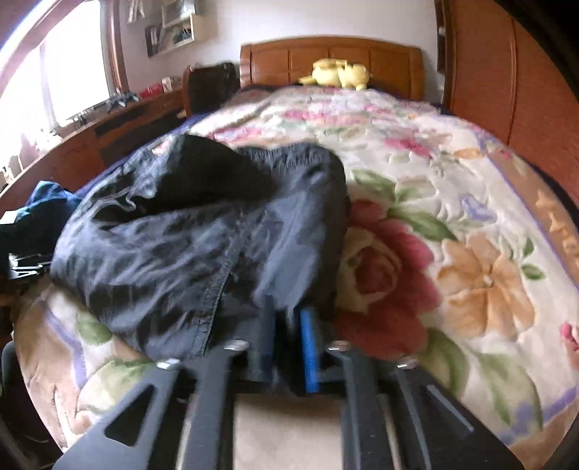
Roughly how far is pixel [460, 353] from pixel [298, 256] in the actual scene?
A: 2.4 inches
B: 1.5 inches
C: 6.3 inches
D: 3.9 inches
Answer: C
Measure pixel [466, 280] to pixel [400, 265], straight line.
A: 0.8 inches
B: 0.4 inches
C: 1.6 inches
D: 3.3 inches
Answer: D
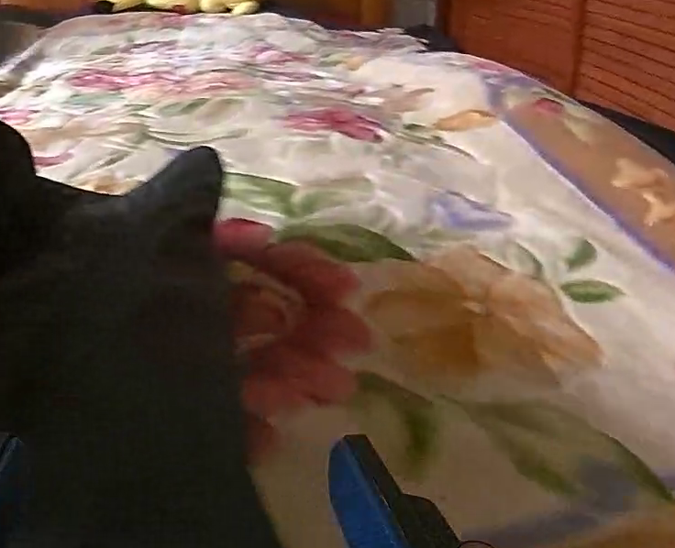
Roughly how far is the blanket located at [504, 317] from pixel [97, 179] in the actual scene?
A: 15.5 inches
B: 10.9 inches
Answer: A
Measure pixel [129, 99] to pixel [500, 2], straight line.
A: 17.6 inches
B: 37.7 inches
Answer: B
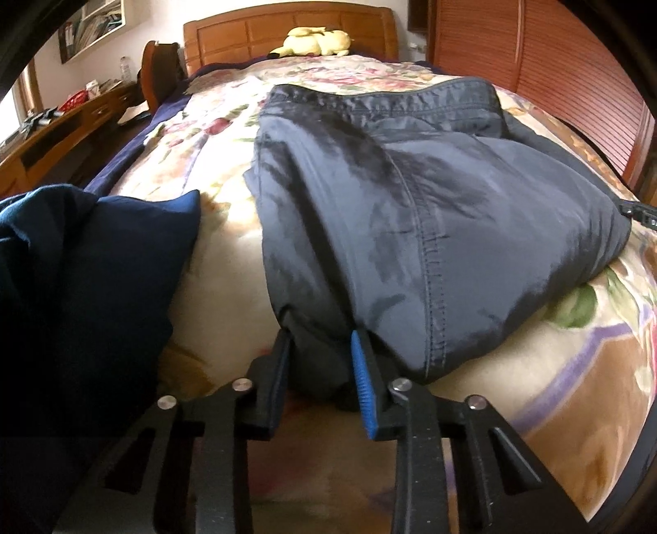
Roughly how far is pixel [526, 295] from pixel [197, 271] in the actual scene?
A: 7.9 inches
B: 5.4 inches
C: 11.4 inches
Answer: A
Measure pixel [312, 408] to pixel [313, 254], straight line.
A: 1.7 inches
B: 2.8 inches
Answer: B
